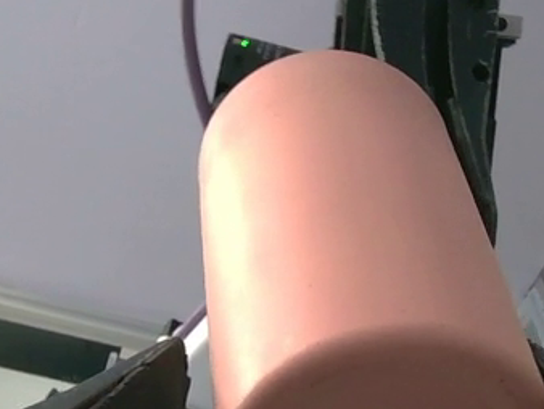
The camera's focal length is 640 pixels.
In this picture, how far from the camera is the point at (124,224) (cm)? No need to be exact. Answer in JSON.
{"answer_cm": 81}
Please tell me whether the point at (81,174) or the point at (264,131) is farther from the camera. Answer in JSON.
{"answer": "point at (81,174)"}
Is the point at (459,36) less than 10 cm away from where the picture was taken? Answer in JSON.
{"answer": false}
Estimate the camera's range to the point at (61,23). Measure in cm. No need to be exact. Answer in JSON.
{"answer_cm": 70}
The point at (387,118) — depth (cm)? No need to be exact. Answer in JSON.
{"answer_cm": 16}
